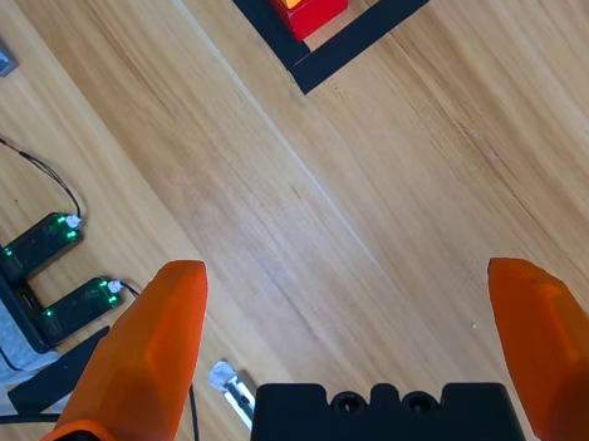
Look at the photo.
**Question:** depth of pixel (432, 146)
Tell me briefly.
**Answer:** About 31.6 centimetres.

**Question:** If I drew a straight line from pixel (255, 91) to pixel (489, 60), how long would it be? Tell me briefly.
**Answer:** Around 15.2 centimetres, point to point.

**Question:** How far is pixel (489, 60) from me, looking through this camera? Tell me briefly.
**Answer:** 31.2 centimetres from the camera.

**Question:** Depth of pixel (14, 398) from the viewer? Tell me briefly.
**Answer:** 34.8 centimetres.

